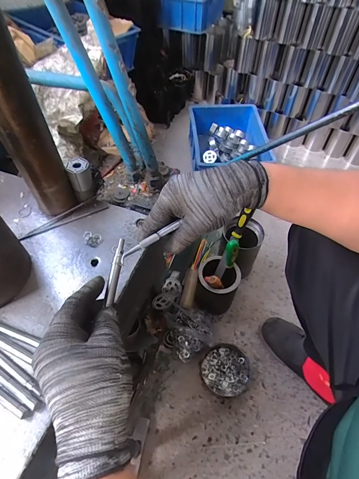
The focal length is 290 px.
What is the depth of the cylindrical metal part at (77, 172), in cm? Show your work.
Opposite edges: (74, 158), (85, 191)
Real size ~ 5.9 cm
Size in the image = sqrt((85 - 74)**2 + (191 - 158)**2) = 35 px
Depth = focal length * real size / size in the image = 290 * 5.9 / 35 = 48.9 cm
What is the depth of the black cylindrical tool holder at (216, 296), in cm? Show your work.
Opposite edges: (219, 255), (198, 308)
Real size ~ 16.0 cm
Size in the image = sqrt((219 - 198)**2 + (308 - 255)**2) = 57 px
Depth = focal length * real size / size in the image = 290 * 16.0 / 57 = 81.4 cm
